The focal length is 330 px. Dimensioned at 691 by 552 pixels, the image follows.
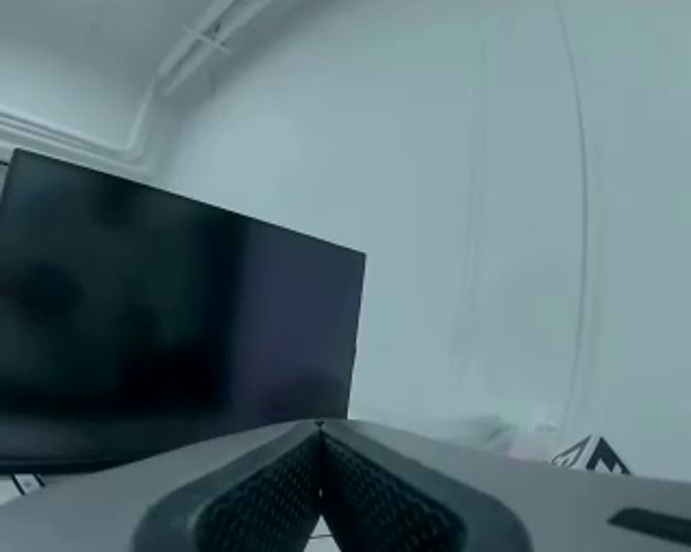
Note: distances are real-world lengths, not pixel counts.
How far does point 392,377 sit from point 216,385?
717mm

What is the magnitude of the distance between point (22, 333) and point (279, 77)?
2064 millimetres

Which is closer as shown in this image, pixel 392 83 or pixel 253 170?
pixel 392 83

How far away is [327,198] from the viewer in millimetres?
1383

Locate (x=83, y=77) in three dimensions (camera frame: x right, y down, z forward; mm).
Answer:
(-2451, -1869, 2239)

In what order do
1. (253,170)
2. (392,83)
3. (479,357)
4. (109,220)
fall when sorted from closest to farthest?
(109,220) < (479,357) < (392,83) < (253,170)

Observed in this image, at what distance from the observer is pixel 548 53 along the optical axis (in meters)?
0.823

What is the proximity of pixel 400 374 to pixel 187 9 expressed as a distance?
10.639 feet

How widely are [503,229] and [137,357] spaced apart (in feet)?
2.991

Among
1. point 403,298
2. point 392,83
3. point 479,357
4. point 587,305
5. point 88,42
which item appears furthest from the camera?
point 88,42

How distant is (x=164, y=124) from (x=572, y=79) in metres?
3.510

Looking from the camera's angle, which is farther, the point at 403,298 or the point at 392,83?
the point at 392,83

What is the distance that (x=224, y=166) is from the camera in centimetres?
209.1

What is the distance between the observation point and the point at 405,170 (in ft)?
3.714

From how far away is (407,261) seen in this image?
108.0cm

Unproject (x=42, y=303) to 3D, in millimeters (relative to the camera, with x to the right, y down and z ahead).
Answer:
(-329, 34, 276)

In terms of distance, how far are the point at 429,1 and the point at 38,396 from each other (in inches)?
69.09

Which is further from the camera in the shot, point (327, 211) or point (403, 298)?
point (327, 211)

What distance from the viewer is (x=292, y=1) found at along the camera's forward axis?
1941 millimetres

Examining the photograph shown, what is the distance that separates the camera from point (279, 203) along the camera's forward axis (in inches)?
62.98

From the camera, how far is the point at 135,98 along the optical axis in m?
2.652

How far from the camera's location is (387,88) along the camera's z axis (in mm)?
1240

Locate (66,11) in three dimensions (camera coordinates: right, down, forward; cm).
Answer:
(-253.8, -242.3, 186.7)
